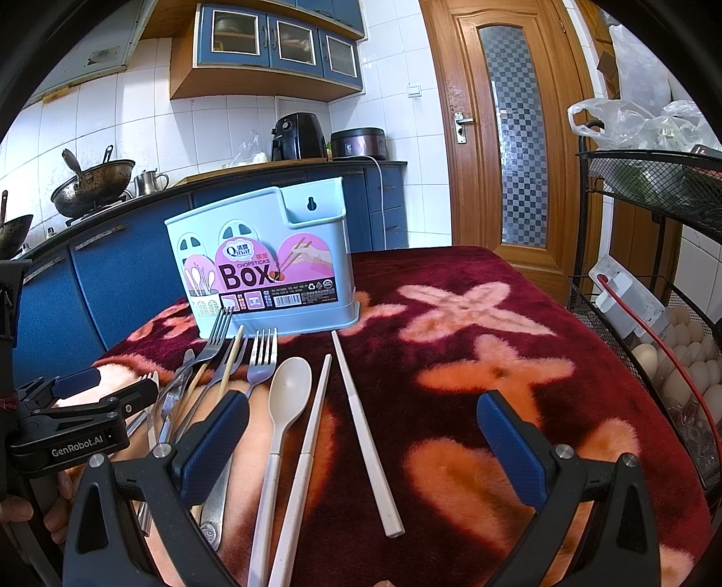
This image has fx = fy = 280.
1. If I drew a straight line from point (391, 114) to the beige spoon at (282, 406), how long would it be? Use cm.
175.2 centimeters
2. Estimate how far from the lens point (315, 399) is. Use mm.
162 millimeters
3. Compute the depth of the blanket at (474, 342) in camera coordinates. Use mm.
205 millimeters
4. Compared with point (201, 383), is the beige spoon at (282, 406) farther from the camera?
No
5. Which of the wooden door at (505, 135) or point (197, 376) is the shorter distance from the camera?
Point (197, 376)
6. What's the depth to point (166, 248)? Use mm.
599 millimeters
